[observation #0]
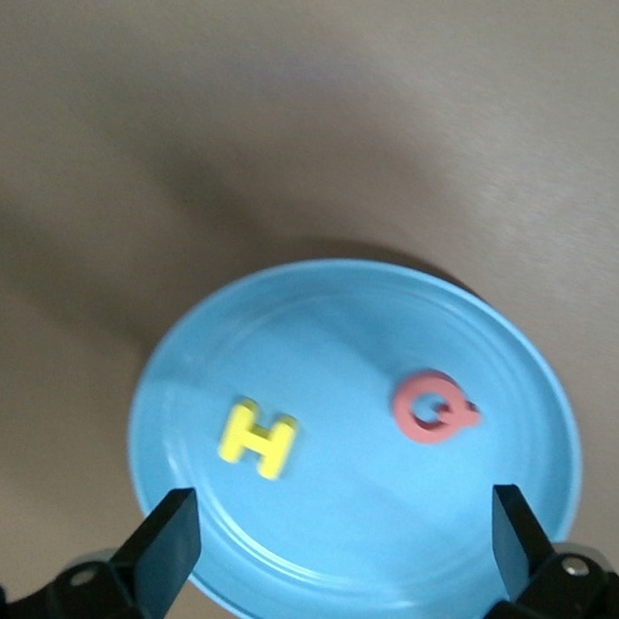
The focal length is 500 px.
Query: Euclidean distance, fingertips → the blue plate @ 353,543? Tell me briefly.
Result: 105 mm from the fingertips.
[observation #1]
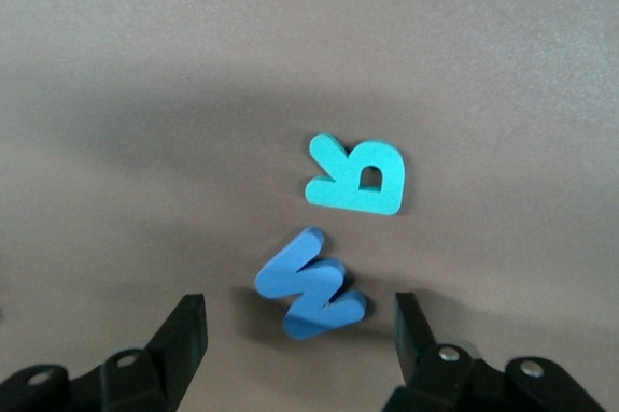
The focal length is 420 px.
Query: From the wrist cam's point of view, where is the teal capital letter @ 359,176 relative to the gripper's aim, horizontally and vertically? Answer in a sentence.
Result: Translate 22 mm to the right and 54 mm up.
